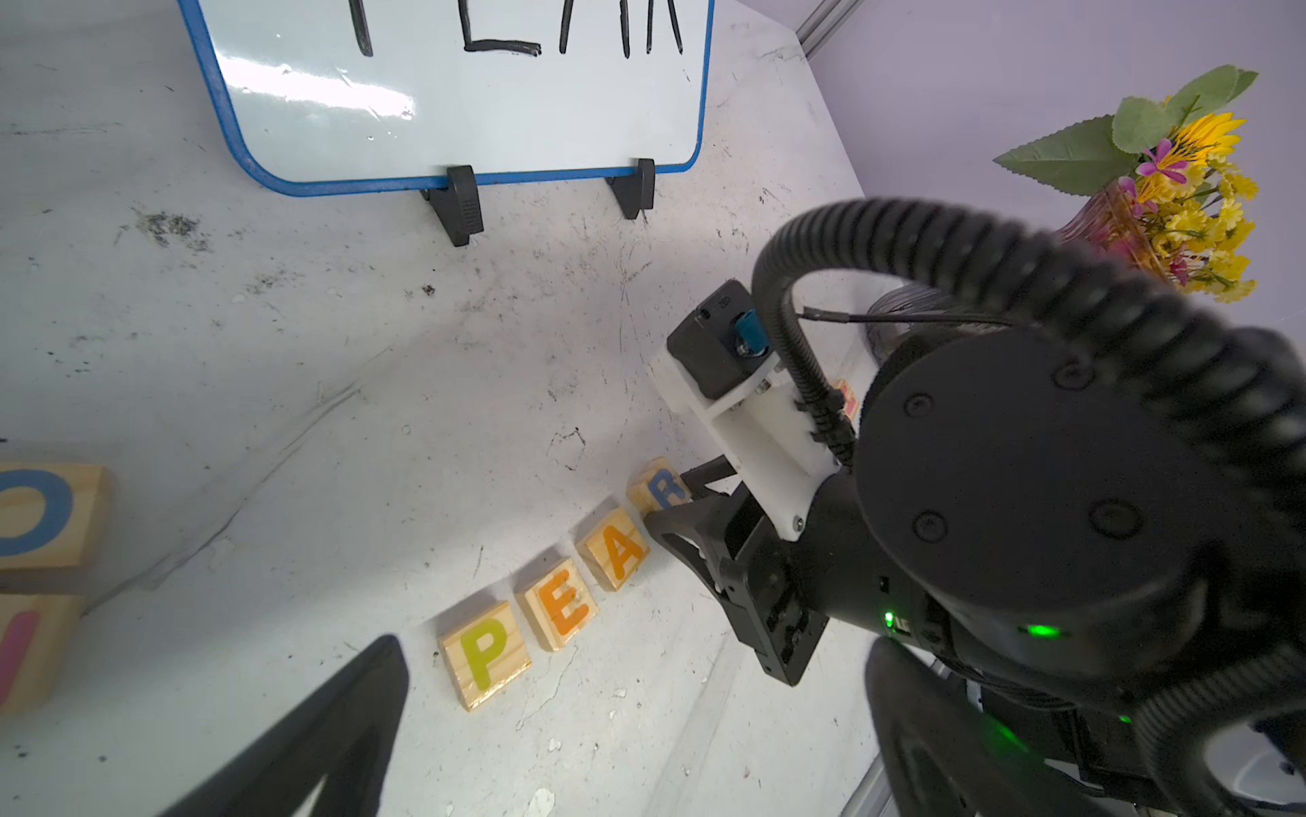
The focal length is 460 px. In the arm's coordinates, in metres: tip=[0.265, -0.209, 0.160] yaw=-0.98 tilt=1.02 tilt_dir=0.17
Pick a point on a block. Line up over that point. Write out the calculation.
Block: at (487, 656)
Where the gripper would land: (474, 644)
Offset right in the image ≈ 0.005 m
Offset up in the image ≈ -0.005 m
Image right, in the arm's axes = (cos(yaw), sin(yaw)) = (cos(-0.98), sin(-0.98)) = (0.557, -0.830)
Image up, in the arm's axes = (-sin(yaw), cos(yaw)) = (0.830, 0.557)
Move = offset right * image right + offset up * image up = 0.005 * (0.557, -0.830) + (-0.005) * (0.830, 0.557) = (-0.001, -0.007) m
Target = tip + move = (0.265, -0.209) + (-0.001, -0.007) = (0.264, -0.216) m
Length of the move = sqrt((-0.001)^2 + (-0.007)^2) = 0.007 m
Lined up to begin with (within 0.02 m)? 0.007 < 0.02, so yes
